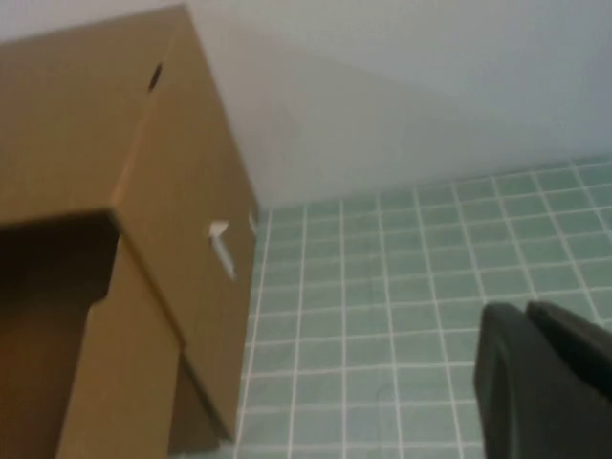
- Report the point-to-point distance between the box located at [173, 191] and point [290, 103]. Measure in centimeters. Just the number.
= 26.8
- How far off is point [146, 251] from point [173, 371]? Measure in centimeters. Just the number.
= 9.4
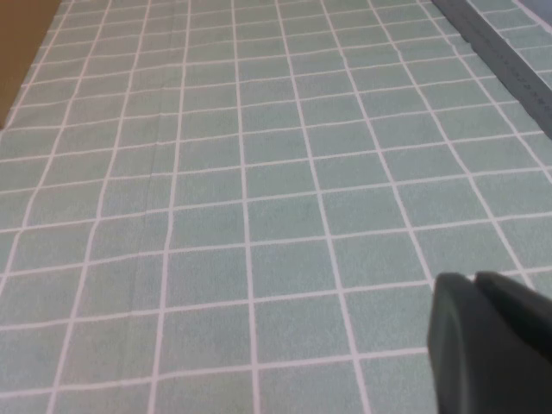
- Report the point-to-point distance between the box located at [21, 44] and point [404, 378]. Measure in centimeters. Just the number.
= 48.3
- How far off is point [87, 386] from the grey strip located at [504, 52]? Measure in centimeters. Just the number.
= 41.6
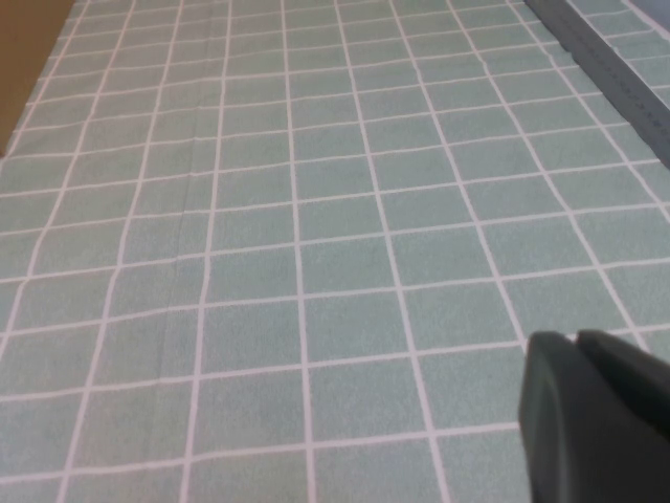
- Report the point-to-point distance between the grey strip located at [607, 63] and the box located at [27, 51]. Measure in centimeters. Just the number.
= 45.3
- How far off is point [527, 225] from point [252, 247]? Measure in centimeters. Just the number.
= 14.9
